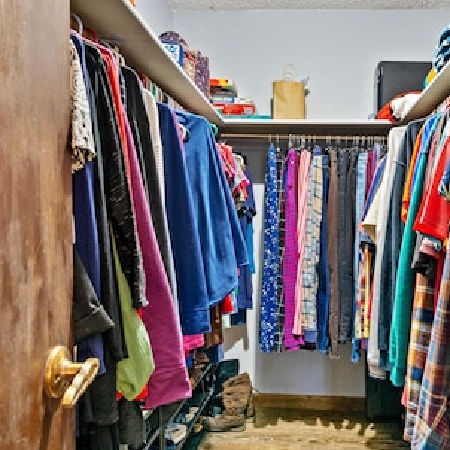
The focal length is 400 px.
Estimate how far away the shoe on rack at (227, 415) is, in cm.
220.0
